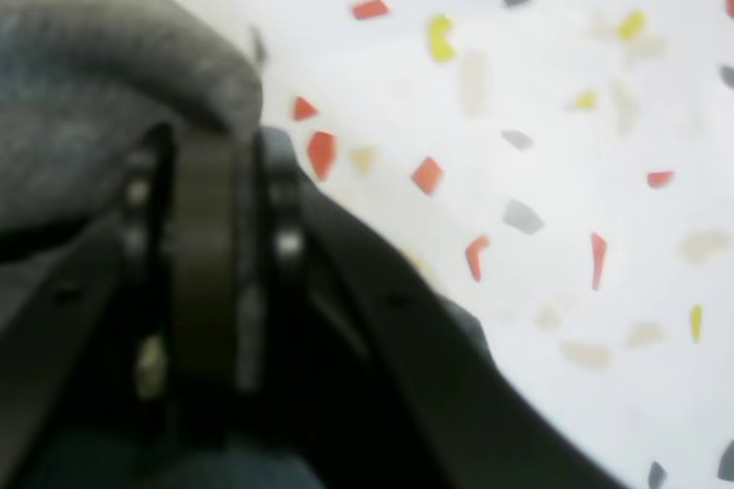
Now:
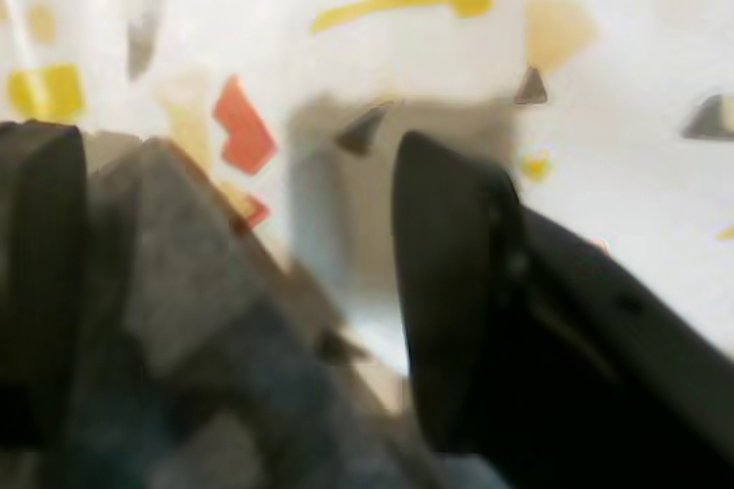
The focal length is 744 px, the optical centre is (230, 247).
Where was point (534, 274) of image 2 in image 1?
on the gripper
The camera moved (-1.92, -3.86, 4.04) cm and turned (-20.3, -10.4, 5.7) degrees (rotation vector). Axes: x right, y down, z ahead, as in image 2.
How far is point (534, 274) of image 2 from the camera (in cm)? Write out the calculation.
Match in image 1: it moves with the camera, so can't triangulate
Depth: about 8.2 cm
